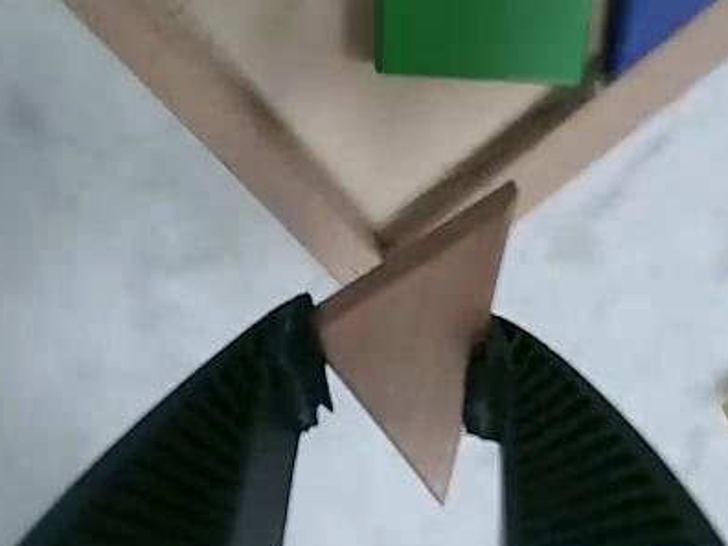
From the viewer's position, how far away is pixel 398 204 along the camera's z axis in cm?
15.5

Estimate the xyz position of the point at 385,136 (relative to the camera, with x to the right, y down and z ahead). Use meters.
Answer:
(0.004, -0.025, 0.149)

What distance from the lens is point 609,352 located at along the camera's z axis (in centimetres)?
16.9

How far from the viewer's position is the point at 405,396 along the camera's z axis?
0.12 m

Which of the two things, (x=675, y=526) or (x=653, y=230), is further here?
(x=653, y=230)

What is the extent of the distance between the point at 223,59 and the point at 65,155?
36 millimetres

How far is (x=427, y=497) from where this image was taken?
7.48 inches

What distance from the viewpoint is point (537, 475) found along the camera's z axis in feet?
0.30

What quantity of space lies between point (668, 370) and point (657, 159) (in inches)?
1.85

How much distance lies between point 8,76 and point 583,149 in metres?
0.10

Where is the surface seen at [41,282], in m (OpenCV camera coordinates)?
(-0.064, 0.002, 0.169)

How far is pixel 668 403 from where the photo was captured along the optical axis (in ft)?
0.57

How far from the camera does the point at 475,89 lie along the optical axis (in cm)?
14.4

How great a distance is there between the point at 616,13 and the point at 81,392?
13.1 centimetres

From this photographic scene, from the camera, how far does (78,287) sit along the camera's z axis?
170 millimetres

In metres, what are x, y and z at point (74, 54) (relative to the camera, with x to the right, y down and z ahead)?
(-0.051, -0.039, 0.148)

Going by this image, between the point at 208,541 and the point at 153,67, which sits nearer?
the point at 208,541

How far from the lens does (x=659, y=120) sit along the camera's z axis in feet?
0.48

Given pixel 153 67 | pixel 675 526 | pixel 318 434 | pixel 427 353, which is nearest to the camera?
pixel 675 526

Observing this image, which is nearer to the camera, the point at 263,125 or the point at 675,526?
the point at 675,526

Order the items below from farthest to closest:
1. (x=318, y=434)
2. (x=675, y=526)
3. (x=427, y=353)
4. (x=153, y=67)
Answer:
(x=318, y=434), (x=153, y=67), (x=427, y=353), (x=675, y=526)

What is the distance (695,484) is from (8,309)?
0.15m

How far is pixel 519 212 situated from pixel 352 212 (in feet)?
0.10
